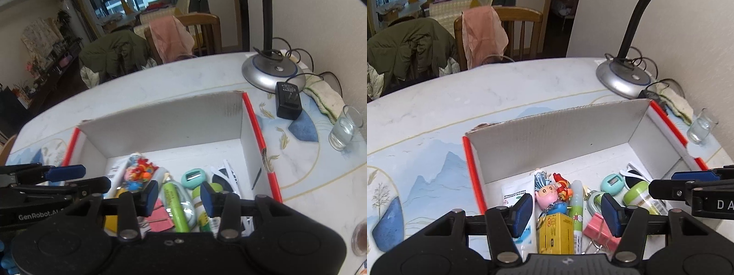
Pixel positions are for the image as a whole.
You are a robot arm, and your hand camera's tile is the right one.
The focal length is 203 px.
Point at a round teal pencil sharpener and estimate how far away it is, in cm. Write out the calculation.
Position in the image: (612, 184)
Endpoints: (604, 177), (621, 191)
Size in pixels = sqrt((621 - 604)^2 + (191 - 177)^2) = 22 px
Real size: about 3.2 cm
Depth = focal length * real size / size in pixels = 203 * 3.2 / 22 = 29.5 cm
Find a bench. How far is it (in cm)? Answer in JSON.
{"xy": [461, 99], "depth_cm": 38.1}
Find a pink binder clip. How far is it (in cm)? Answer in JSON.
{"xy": [600, 229], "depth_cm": 23.7}
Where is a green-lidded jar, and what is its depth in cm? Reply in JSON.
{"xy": [639, 195], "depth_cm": 26.4}
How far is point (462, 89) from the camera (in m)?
0.400
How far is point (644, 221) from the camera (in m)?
0.084
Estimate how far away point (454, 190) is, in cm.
26.3
